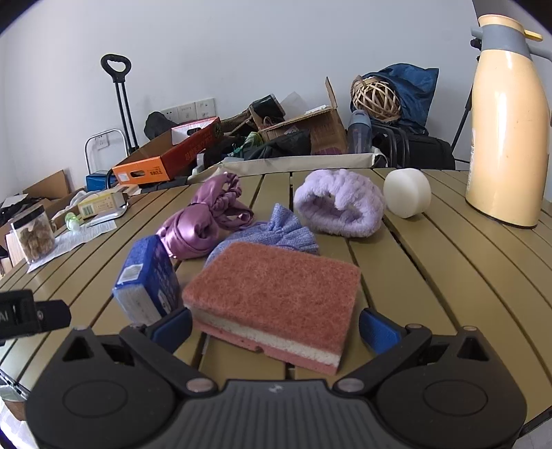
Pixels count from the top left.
What is the distance between the camera and the pink-topped layered sponge near (276, 300), in cm? Round it. Answer in a sentence. Answer: From the lens, the pink-topped layered sponge near (276, 300) is about 14 cm away.
From this vantage point, how far off is the small blue box near (147, 278), in cm? Round it. Answer in a sentence. Answer: The image puts the small blue box near (147, 278) at a depth of 15 cm.
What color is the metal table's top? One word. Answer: Wooden
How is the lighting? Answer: Bright and fairly even
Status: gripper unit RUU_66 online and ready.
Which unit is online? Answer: The unit online is RUU_66.
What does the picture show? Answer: A black gripper is at a slatted wooden table holding a pinkish-brown block, a blue box, crumpled cloths and a tall cream flask, with cluttered boxes and bags behind.
